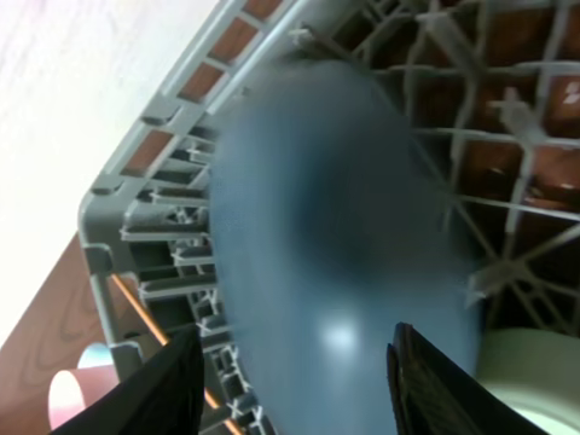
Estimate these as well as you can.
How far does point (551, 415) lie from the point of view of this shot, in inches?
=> 5.4 in.
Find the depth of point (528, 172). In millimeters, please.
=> 219 mm.
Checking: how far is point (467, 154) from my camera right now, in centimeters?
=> 23.7 cm.
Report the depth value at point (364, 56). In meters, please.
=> 0.277 m.
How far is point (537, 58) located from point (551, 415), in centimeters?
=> 18.1 cm.
